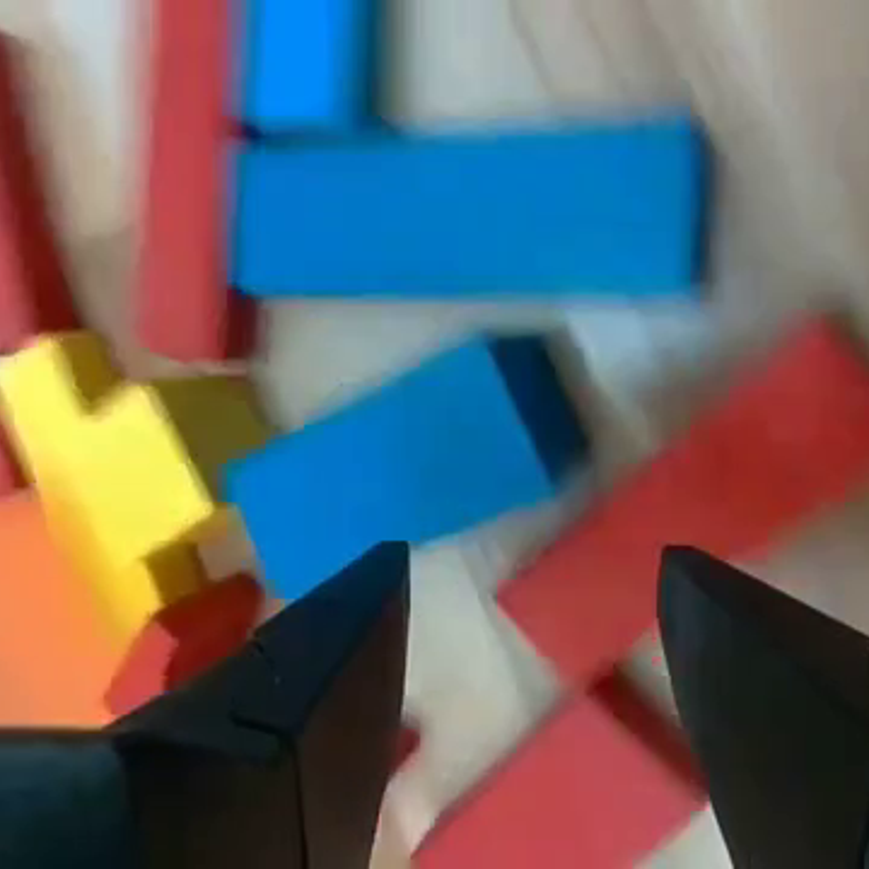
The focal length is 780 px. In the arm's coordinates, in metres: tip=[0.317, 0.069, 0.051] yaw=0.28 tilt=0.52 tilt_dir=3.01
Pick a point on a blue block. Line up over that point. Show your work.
Blue block: at (455, 447)
Where the gripper would land: (608, 527)
Gap right in the image ≈ -0.024 m
Gap up in the image ≈ 0.014 m
Image right, in the arm's axes = (cos(yaw), sin(yaw)) = (cos(0.28), sin(0.28)) = (0.961, 0.276)
Image up, in the arm's axes = (-sin(yaw), cos(yaw)) = (-0.276, 0.961)
Move = gap right * image right + gap up * image up = -0.024 * (0.961, 0.276) + 0.014 * (-0.276, 0.961) = (-0.027, 0.007) m
New position = tip + move = (0.317, 0.069) + (-0.027, 0.007) = (0.290, 0.076) m
Distance to move = sqrt((-0.027)^2 + 0.007^2) = 0.028 m
Lined up to begin with (within 0.02 m)? 0.028 >= 0.02, so no
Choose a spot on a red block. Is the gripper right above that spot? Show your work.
Red block: at (805, 433)
Where the gripper would land: (608, 527)
Gap right in the image ≈ 0.031 m
Gap up in the image ≈ 0.018 m
Image right, in the arm's axes = (cos(yaw), sin(yaw)) = (cos(0.28), sin(0.28)) = (0.961, 0.276)
Image up, in the arm's axes = (-sin(yaw), cos(yaw)) = (-0.276, 0.961)
Move = gap right * image right + gap up * image up = 0.031 * (0.961, 0.276) + 0.018 * (-0.276, 0.961) = (0.025, 0.026) m
New position = tip + move = (0.317, 0.069) + (0.025, 0.026) = (0.342, 0.095) m
Distance to move = sqrt(0.025^2 + 0.026^2) = 0.036 m
Lined up (within 0.02 m)? 0.036 >= 0.02, so no
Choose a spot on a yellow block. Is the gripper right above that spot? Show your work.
Yellow block: at (124, 445)
Where the gripper would land: (608, 527)
Gap right in the image ≈ -0.094 m
Gap up in the image ≈ 0.011 m
Image right, in the arm's axes = (cos(yaw), sin(yaw)) = (cos(0.28), sin(0.28)) = (0.961, 0.276)
Image up, in the arm's axes = (-sin(yaw), cos(yaw)) = (-0.276, 0.961)
Move = gap right * image right + gap up * image up = -0.094 * (0.961, 0.276) + 0.011 * (-0.276, 0.961) = (-0.093, -0.015) m
New position = tip + move = (0.317, 0.069) + (-0.093, -0.015) = (0.224, 0.054) m
Distance to move = sqrt((-0.093)^2 + (-0.015)^2) = 0.094 m
Lined up (within 0.02 m)? 0.094 >= 0.02, so no
